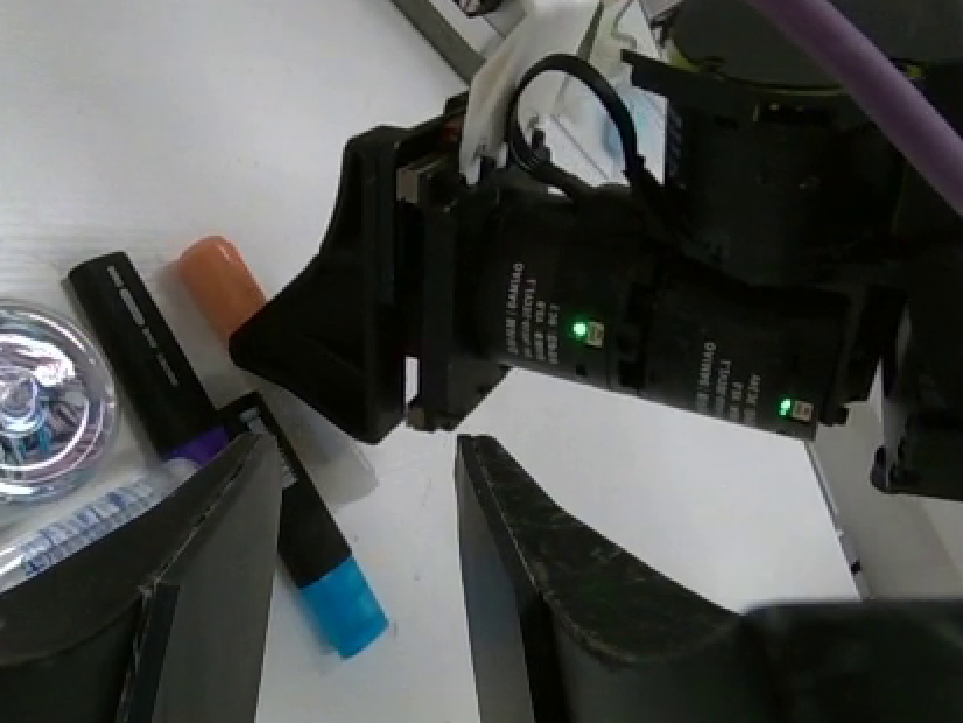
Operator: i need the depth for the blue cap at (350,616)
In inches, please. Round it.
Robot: Estimated at 13 in.
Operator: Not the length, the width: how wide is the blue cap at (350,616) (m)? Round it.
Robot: It measures about 0.02 m.
